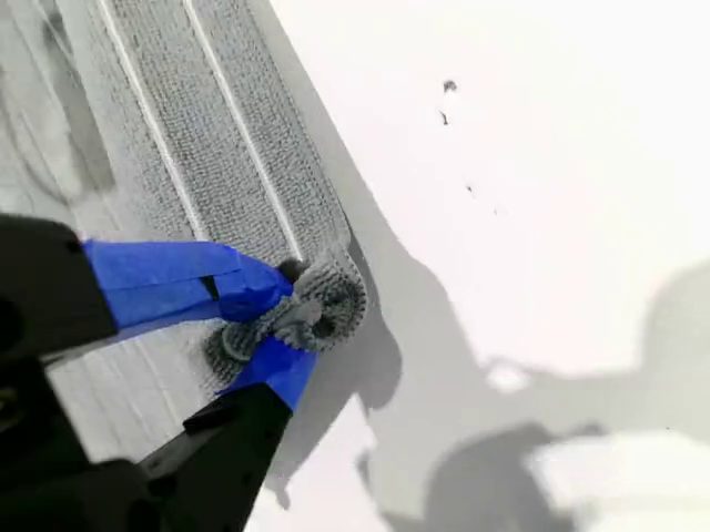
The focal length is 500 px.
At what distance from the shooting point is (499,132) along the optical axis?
0.126 meters

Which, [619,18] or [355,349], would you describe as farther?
[355,349]

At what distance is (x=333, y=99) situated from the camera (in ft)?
0.460

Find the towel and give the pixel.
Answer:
[190,133]

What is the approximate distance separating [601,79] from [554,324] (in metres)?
0.061

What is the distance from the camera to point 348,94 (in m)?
0.138

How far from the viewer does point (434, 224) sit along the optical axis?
13.8cm

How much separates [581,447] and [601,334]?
3.4 centimetres

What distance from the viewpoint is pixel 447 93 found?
12.8 centimetres

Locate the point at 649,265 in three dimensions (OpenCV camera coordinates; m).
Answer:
(0.070, 0.000, 0.122)

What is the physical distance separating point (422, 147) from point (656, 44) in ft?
0.185

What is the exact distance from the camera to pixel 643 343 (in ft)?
0.416

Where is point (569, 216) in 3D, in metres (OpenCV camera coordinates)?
(0.053, -0.012, 0.126)

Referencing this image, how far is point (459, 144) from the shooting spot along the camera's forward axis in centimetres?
13.1

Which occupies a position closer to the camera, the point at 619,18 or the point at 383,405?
the point at 619,18

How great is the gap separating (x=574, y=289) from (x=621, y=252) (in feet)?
0.048

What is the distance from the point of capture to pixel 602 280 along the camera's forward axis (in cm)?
12.7
